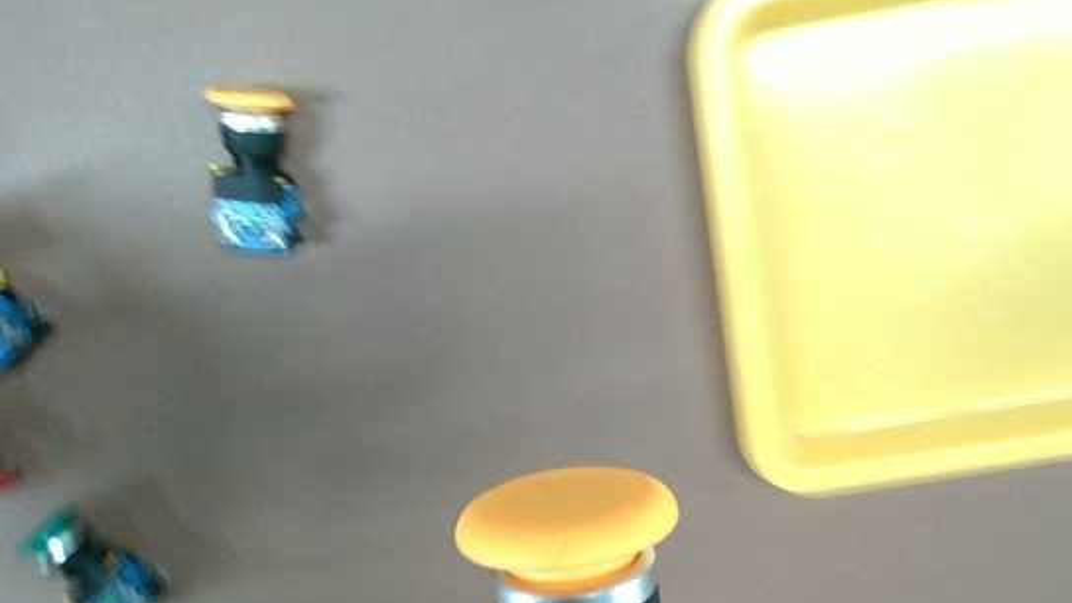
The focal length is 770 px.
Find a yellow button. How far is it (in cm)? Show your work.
Pixel: (562, 529)
Edges: (456, 531), (670, 531)
Apparent span = 670 - 456 = 214 px
True span ≈ 3.9 cm
Distance from the camera = focal length · true span / apparent span = 770 · 3.9 / 214 = 14.0 cm
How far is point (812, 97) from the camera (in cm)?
37.7
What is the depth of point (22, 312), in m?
0.406
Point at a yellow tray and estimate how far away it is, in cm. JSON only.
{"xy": [982, 144], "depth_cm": 38.4}
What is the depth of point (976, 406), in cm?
43.5
